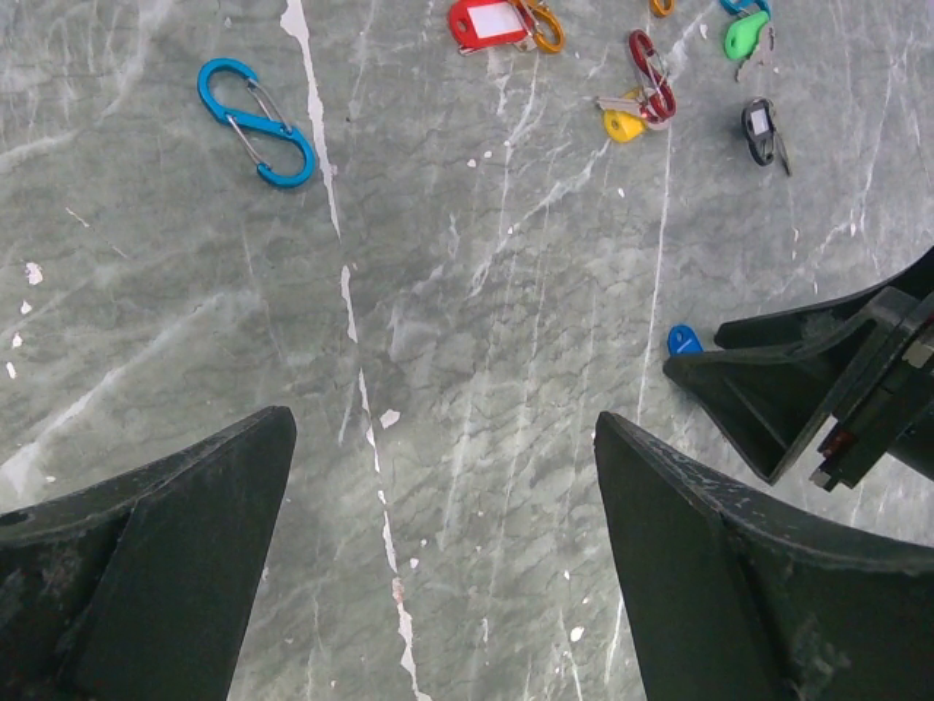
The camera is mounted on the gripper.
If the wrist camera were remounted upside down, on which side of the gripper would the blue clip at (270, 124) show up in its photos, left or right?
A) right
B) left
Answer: A
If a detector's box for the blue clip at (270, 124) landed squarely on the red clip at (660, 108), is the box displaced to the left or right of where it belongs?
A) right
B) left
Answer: A
